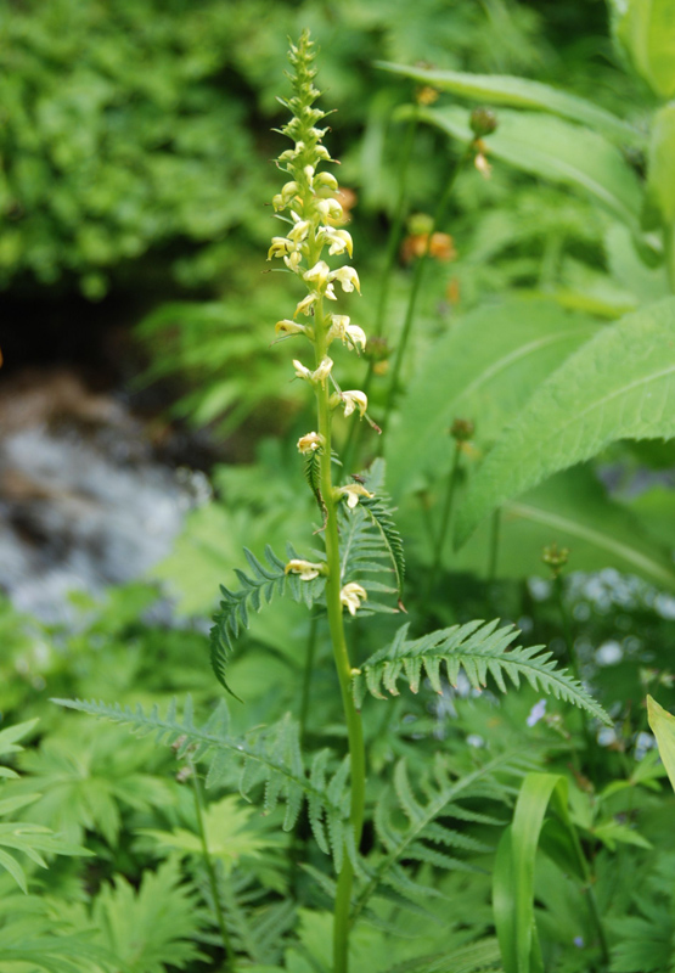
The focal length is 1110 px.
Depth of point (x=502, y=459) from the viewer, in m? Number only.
0.508

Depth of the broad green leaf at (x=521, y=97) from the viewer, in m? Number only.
0.596

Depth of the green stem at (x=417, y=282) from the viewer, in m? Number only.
0.580

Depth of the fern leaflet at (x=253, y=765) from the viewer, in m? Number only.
0.424

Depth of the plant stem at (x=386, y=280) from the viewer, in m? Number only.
0.611

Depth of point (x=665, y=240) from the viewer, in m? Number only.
0.621

